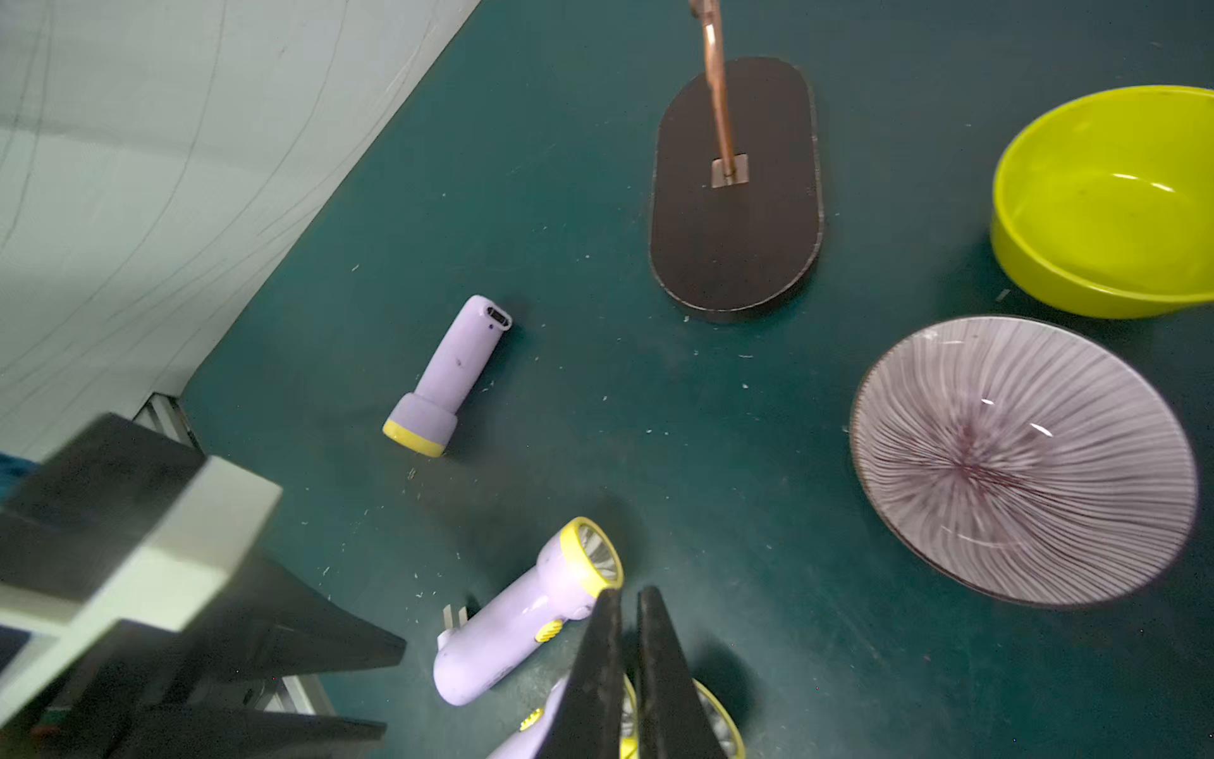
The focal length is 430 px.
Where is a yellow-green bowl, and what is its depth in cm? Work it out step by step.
Pixel: (1102, 228)
Endpoints: (1102, 92), (1102, 317)
Apparent size = 317 - 92 = 225 px
True size: about 11.3 cm
Distance from the camera = focal length * true size / apparent size = 430 * 11.3 / 225 = 21.6 cm
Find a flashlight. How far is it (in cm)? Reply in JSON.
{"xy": [419, 425], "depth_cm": 31.3}
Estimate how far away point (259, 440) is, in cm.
42.7
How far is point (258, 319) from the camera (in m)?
0.497
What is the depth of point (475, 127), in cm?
48.4
